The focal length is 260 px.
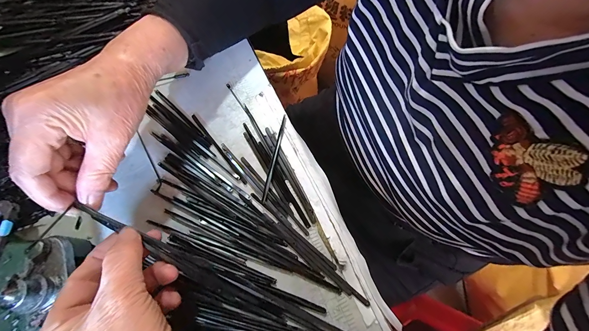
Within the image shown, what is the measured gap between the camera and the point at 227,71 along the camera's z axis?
30.3cm

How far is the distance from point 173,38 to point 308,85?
0.528 metres

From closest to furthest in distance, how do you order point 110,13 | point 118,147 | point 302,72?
point 118,147
point 110,13
point 302,72

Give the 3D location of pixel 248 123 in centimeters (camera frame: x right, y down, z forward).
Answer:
(-5.0, -4.5, 27.6)

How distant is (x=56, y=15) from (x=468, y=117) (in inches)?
18.37

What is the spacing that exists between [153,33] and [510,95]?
26.2 cm

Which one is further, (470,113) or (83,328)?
(470,113)

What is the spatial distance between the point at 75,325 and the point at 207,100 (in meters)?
0.220

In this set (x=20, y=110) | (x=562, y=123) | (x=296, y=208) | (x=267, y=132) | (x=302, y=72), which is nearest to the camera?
(x=562, y=123)

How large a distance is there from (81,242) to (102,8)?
28.5 centimetres

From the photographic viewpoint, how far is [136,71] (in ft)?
0.661

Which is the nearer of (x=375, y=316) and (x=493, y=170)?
(x=493, y=170)

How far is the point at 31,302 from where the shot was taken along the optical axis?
17.0 cm

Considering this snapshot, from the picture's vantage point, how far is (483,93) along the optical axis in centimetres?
16.3

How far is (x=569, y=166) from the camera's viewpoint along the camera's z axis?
0.125 metres

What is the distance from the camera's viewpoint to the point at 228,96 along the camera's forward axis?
290 mm

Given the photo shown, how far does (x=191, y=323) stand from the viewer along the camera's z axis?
19.8 cm

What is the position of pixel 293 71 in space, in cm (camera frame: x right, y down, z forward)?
(-0.3, -22.9, 62.6)

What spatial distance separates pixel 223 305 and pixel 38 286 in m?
0.125

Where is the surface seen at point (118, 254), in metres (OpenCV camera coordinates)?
(-0.107, 0.054, 0.156)

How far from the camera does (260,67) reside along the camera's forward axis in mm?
308

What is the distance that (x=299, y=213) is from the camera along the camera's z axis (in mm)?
238

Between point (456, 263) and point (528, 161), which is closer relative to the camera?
point (528, 161)
